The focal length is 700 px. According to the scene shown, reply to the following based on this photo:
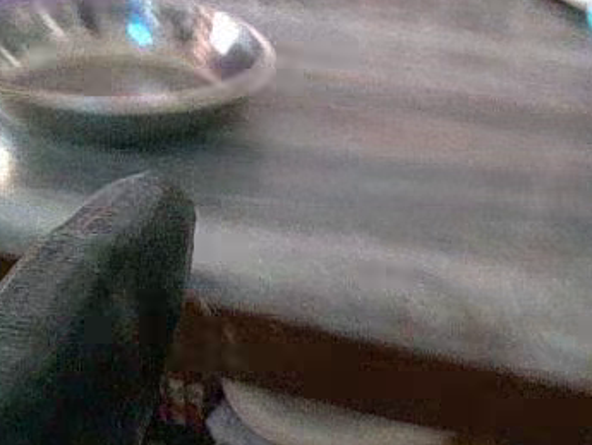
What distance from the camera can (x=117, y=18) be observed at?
353 millimetres

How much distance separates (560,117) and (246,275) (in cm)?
22.3

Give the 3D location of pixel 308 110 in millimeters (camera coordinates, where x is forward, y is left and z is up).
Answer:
(343, -6, 56)

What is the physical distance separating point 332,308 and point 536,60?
29.9 cm

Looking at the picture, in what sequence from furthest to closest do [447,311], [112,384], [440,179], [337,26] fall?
[337,26], [440,179], [447,311], [112,384]

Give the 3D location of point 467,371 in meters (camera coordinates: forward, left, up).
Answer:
(0.228, -0.056, -0.049)

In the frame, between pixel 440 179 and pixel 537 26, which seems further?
pixel 537 26

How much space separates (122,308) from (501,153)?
27.7 cm

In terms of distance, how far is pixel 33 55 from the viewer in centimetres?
33.5

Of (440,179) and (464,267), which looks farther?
(440,179)

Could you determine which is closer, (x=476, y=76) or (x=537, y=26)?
(x=476, y=76)

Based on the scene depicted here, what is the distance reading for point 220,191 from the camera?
27.3 centimetres

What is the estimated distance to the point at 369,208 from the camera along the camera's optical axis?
0.27 m

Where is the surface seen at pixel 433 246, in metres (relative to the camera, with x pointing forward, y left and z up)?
(0.253, -0.050, -0.009)

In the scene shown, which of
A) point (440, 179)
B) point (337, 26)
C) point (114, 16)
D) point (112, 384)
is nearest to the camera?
point (112, 384)

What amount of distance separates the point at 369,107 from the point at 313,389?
0.524 ft

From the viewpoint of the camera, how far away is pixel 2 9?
0.34 metres

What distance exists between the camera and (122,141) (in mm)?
289

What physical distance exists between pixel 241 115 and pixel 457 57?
0.18 meters

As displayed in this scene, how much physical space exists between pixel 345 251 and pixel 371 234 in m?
0.02

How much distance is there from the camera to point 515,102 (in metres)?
0.38

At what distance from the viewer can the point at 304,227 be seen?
25.8 centimetres

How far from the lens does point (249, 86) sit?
11.69 inches
